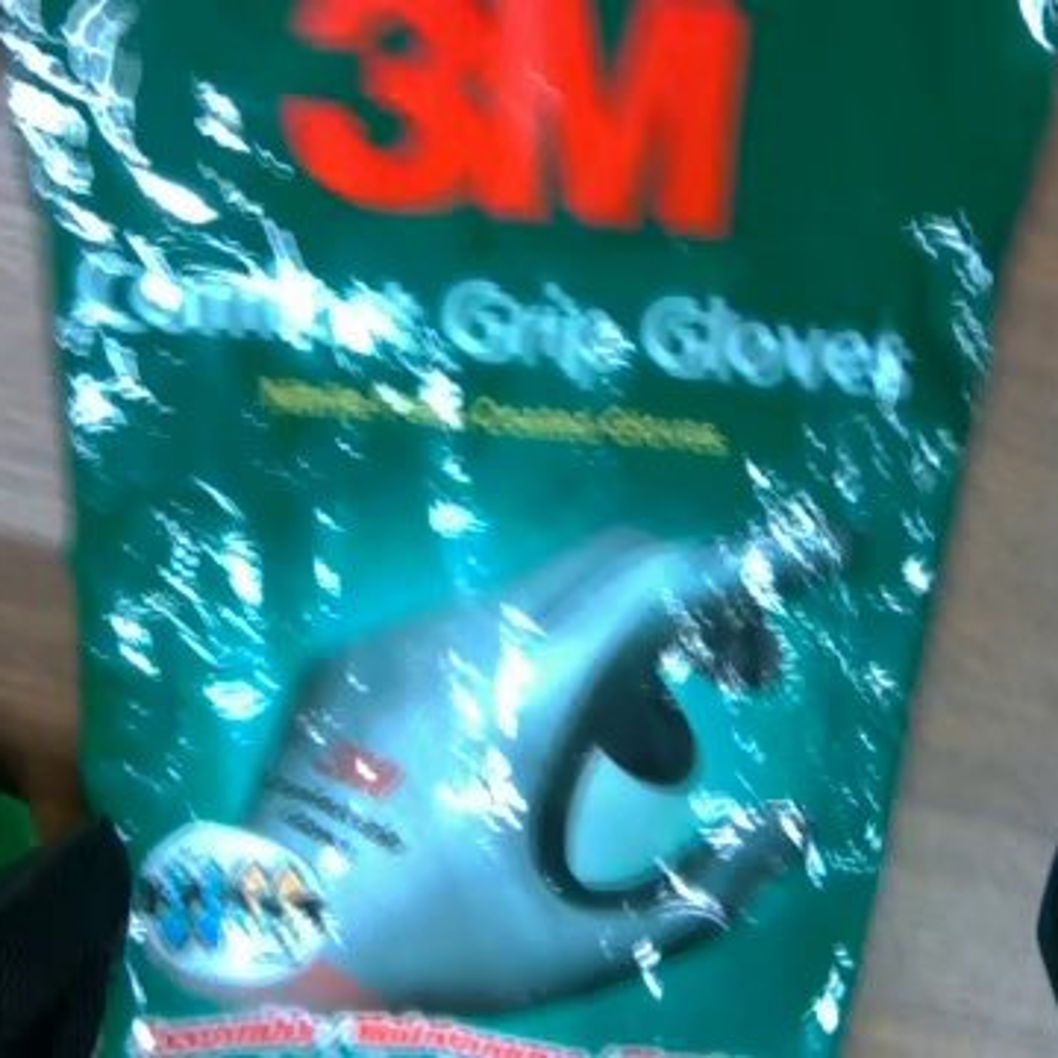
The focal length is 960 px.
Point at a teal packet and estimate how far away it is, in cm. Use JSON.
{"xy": [524, 268], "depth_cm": 13.1}
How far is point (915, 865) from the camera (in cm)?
17.4
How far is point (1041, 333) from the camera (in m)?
0.148
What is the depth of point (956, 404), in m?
0.142
